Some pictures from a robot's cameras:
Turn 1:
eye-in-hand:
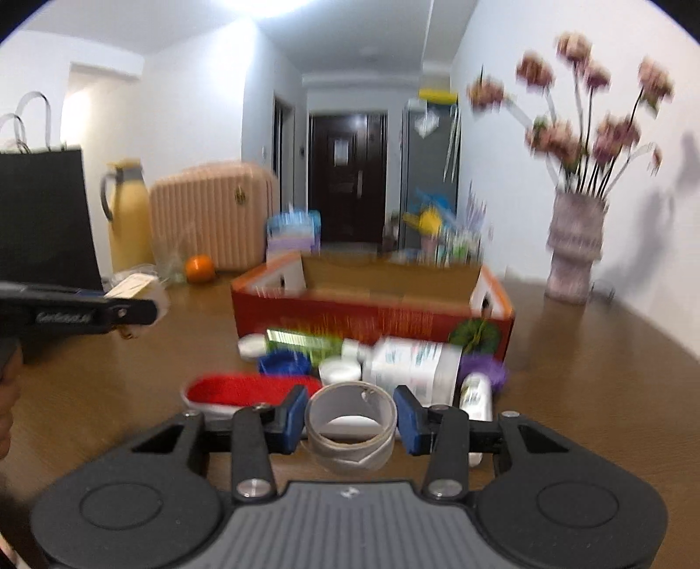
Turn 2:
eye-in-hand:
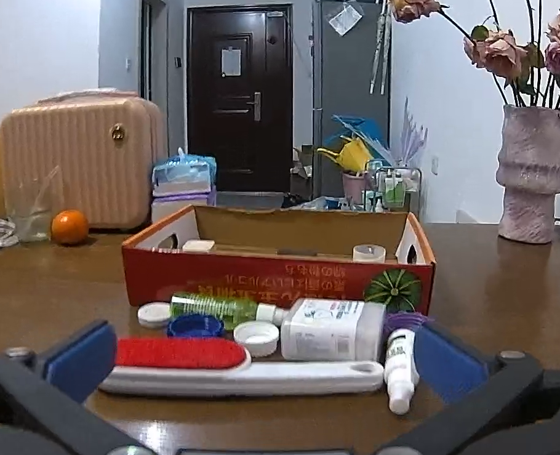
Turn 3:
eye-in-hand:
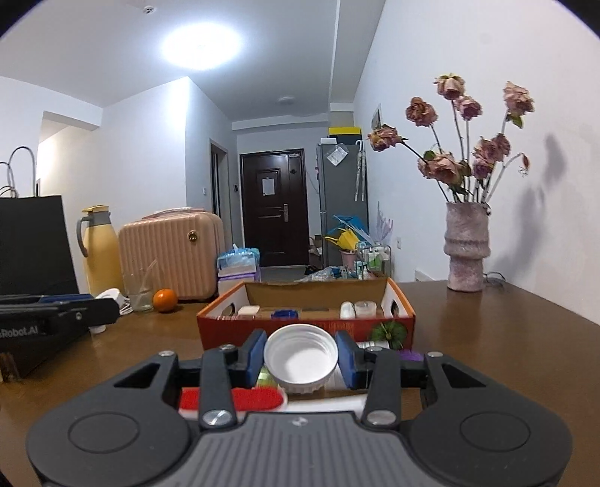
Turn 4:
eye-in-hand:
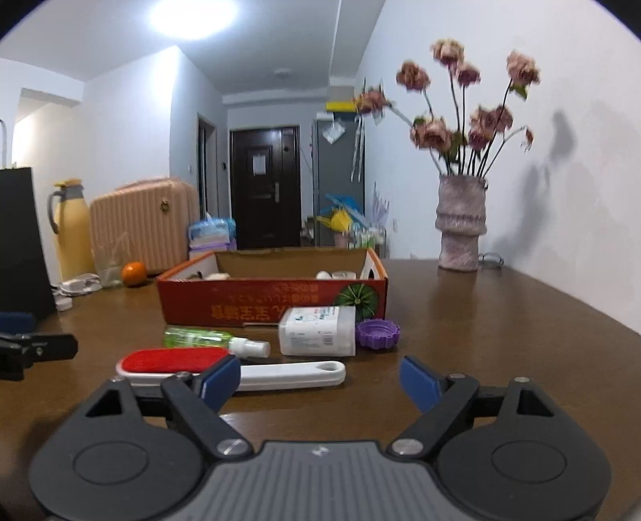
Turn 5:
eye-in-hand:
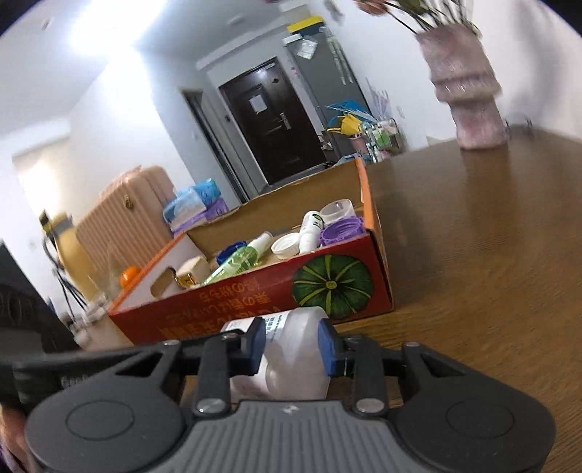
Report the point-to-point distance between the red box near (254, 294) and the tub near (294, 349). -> Roughly 7.1 centimeters
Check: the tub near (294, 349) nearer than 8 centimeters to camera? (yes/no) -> No
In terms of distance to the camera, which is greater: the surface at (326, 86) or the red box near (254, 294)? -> The surface at (326, 86)
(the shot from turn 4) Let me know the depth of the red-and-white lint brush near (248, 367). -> Roughly 26.7 centimeters
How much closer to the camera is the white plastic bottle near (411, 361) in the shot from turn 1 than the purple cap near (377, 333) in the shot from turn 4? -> 5.6 centimeters
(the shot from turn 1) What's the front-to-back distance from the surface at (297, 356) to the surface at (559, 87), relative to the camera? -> Roughly 46.8 centimeters
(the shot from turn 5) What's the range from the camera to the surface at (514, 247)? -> Roughly 17.2 centimeters
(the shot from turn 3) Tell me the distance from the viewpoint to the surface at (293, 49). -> Roughly 218.9 centimeters
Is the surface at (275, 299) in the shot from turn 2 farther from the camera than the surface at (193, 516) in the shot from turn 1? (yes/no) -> Yes
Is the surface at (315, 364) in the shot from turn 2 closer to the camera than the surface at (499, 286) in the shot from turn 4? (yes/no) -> Yes
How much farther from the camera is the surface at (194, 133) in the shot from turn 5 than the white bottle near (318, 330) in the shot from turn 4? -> 261.6 centimeters
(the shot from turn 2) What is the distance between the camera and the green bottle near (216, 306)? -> Roughly 43.4 centimeters
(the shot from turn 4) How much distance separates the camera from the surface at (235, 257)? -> Roughly 59.2 centimeters
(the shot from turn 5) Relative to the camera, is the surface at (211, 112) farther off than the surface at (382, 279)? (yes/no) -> Yes
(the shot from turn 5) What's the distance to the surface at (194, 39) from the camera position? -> Roughly 257.4 centimeters
